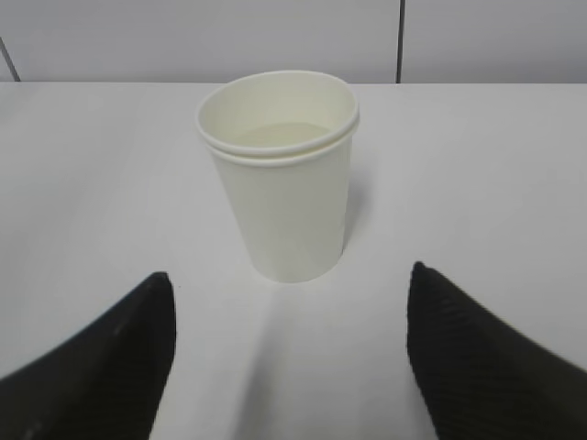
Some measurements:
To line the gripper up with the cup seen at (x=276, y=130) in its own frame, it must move one centimetre up.
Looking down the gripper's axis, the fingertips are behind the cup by thirteen centimetres.
